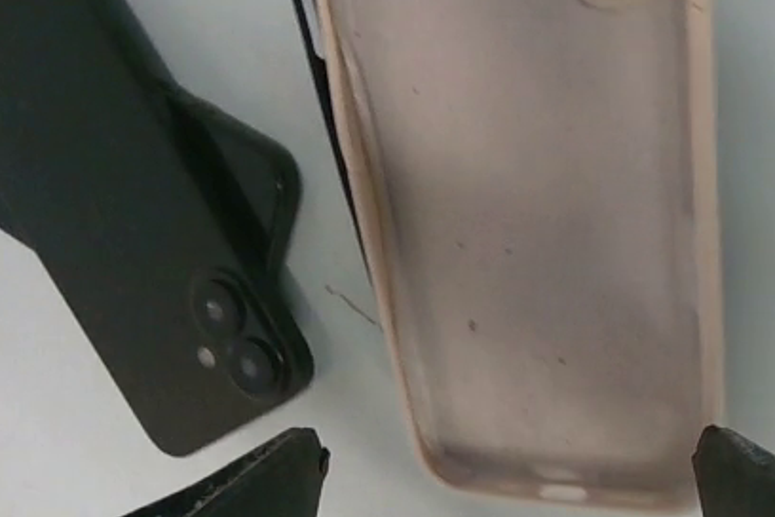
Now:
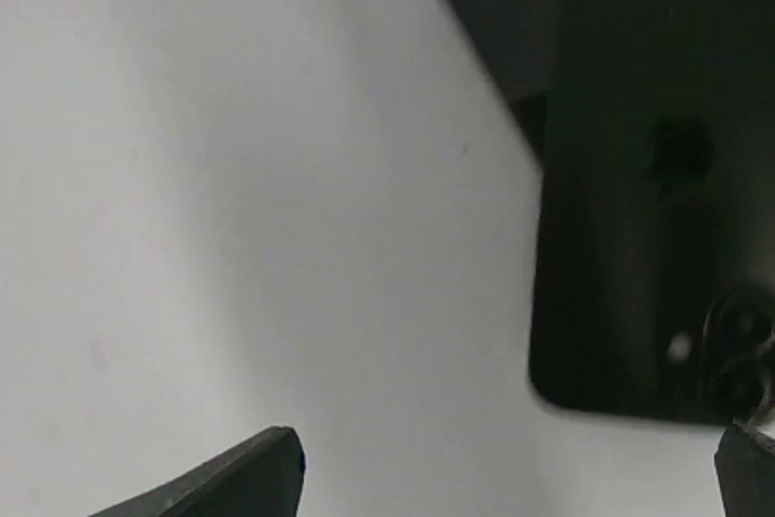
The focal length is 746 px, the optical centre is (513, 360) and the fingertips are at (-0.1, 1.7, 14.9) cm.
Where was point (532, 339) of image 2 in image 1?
[136, 414]
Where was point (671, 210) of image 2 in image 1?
[126, 253]
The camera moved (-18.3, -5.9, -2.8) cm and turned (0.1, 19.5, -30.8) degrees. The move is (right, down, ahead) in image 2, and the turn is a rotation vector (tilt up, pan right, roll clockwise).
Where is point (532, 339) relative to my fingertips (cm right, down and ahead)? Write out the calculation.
In image 1: (136, 414)
Lens distortion: small
Without the rotation = (136, 414) rotated by (-0.1, -19.5, 30.8) degrees = (-218, 93)
Shift in x = -218 - 532 = -750 px
Pixels from centre = -218 - 513 = -731 px
Depth = (focal length * move right - pixels from centre * move ahead) / shift = (746 * (-18.3) - (-731) * (-2.8)) / (-750) = (-13651.8 - 2046.8) / (-750) = -15698.6 / (-750) = 20.9 cm
Right of the camera = (x - centre x) * depth / focal length = (532 - 513) * 20.9 / 746 = 0.5 cm
Down from the camera = (y - centre y) * depth / focal length = (339 - 360) * 20.9 / 746 = -0.6 cm
From the fingertips = (right, down, depth) - fingertips = (0.5, -0.6, 20.9) - (-0.1, 1.7, 14.9) = (0.6, -2.3, 6.0) cm
Between the fingers? no
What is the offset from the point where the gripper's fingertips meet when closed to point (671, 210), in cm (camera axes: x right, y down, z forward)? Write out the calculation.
In image 1: (126, 253)
Lens distortion: small
Without the rotation = (126, 253) rotated by (-0.1, -19.5, 30.8) degrees = (-112, -83)
Shift in x = -112 - 671 = -783 px
Pixels from centre = -112 - 513 = -625 px
Depth = (focal length * move right - pixels from centre * move ahead) / shift = (746 * (-18.3) - (-625) * (-2.8)) / (-783) = (-13651.8 - 1750) / (-783) = -15401.8 / (-783) = 19.7 cm
Right of the camera = (x - centre x) * depth / focal length = (671 - 513) * 19.7 / 746 = 4.2 cm
Down from the camera = (y - centre y) * depth / focal length = (210 - 360) * 19.7 / 746 = -4.0 cm
From the fingertips = (right, down, depth) - fingertips = (4.2, -4.0, 19.7) - (-0.1, 1.7, 14.9) = (4.3, -5.7, 4.8) cm
Between the fingers? no
